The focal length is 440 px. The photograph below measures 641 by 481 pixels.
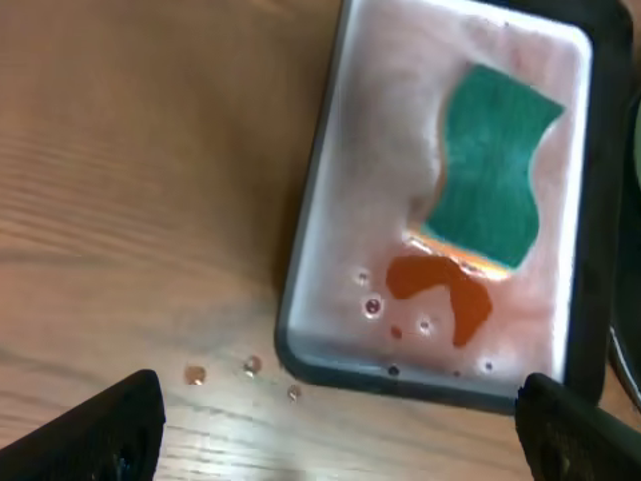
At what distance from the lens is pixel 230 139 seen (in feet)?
0.909

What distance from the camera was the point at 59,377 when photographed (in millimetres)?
252

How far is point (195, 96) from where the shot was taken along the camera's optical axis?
27.9 cm

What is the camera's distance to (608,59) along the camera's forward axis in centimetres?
27.5

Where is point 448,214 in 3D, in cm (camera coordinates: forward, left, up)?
(25.8, -7.7, 1.6)

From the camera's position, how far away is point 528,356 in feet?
0.852

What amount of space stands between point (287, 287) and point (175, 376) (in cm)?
8.3

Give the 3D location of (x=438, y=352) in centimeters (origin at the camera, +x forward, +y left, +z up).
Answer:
(25.8, -7.1, -6.7)

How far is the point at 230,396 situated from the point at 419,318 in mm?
121

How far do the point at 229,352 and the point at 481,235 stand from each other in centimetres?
16.4

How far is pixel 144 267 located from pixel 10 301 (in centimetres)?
7.6

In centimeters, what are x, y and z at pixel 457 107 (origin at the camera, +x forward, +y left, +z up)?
(26.0, -8.4, 8.1)

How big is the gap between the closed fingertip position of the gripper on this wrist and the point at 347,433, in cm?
18.2

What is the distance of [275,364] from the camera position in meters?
0.261

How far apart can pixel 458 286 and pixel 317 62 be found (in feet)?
0.566

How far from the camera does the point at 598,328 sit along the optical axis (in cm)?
24.4

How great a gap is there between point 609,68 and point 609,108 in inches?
1.15

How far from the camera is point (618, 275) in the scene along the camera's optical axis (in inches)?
10.91

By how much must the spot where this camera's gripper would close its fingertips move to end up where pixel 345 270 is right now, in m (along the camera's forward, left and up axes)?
(0.166, -0.011, 0.016)

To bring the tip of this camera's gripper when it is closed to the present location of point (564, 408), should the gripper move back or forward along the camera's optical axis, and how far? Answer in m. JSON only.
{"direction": "back", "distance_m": 0.020}

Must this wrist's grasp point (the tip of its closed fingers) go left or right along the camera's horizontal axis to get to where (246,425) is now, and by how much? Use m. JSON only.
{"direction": "left", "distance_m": 0.047}

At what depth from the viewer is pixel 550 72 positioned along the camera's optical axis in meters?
0.286
